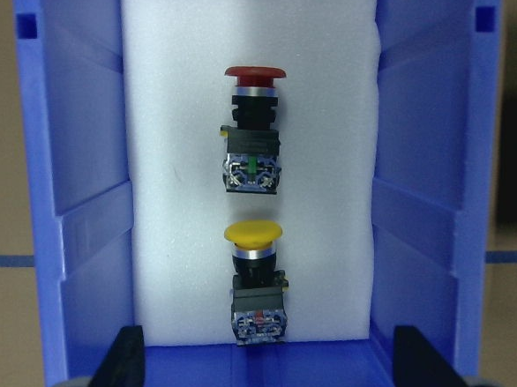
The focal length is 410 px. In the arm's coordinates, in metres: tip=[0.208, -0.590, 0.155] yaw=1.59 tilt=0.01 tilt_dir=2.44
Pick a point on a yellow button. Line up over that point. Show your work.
Yellow button: at (252, 234)
Going straight down, the gripper lands at: (260, 261)
Error right in the picture ≈ -0.005 m
Error up in the picture ≈ 0.017 m
Picture right, in the arm's axes = (cos(yaw), sin(yaw)) = (cos(1.59), sin(1.59)) = (-0.019, 1.000)
Picture up, in the arm's axes = (-sin(yaw), cos(yaw)) = (-1.000, -0.019)
Move = error right · picture right + error up · picture up = -0.005 · (-0.019, 1.000) + 0.017 · (-1.000, -0.019) = (-0.017, -0.005) m
Target = tip + move = (0.208, -0.590) + (-0.017, -0.005) = (0.191, -0.595) m
Distance to move = √((-0.017)² + (-0.005)²) = 0.018 m
Lined up already (within 0.02 m)? 0.018 < 0.02, so yes
